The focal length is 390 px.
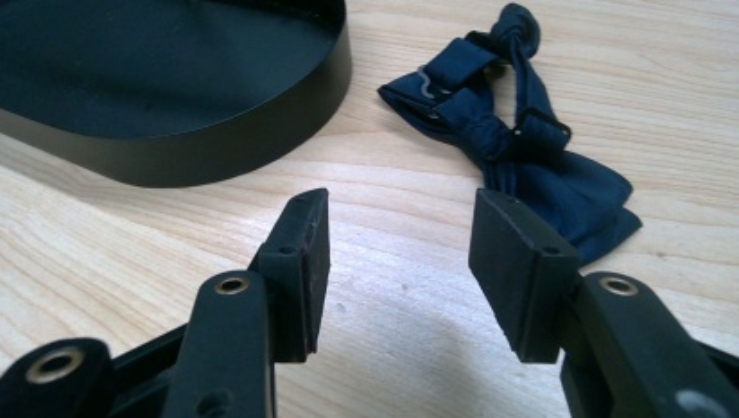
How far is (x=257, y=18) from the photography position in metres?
0.240

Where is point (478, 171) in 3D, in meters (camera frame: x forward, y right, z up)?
(0.162, 0.045, 0.016)

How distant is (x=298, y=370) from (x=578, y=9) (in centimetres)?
24.8

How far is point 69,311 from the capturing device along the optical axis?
0.137 metres

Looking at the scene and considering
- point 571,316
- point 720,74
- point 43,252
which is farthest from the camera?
point 720,74

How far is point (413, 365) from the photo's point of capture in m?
0.120

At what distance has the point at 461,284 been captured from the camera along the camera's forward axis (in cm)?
13.4

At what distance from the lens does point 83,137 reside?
0.147 m

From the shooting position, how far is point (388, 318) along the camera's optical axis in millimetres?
128

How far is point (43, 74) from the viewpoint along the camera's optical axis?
0.730 ft

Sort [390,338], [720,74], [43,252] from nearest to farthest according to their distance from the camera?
[390,338] < [43,252] < [720,74]

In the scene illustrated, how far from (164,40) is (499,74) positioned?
0.198 metres

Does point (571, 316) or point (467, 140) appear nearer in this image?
point (571, 316)

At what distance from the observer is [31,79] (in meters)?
0.220

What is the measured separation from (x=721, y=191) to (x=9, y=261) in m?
0.277

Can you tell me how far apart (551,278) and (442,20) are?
20.5 cm

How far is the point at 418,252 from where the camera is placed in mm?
142

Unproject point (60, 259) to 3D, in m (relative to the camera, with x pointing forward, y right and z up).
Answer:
(0.150, -0.120, -0.019)

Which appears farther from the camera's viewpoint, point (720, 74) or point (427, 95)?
point (720, 74)

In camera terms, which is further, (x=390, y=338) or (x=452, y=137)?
(x=452, y=137)

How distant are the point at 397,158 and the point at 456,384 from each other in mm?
92

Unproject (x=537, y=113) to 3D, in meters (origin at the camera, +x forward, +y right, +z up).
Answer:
(0.129, 0.056, 0.032)
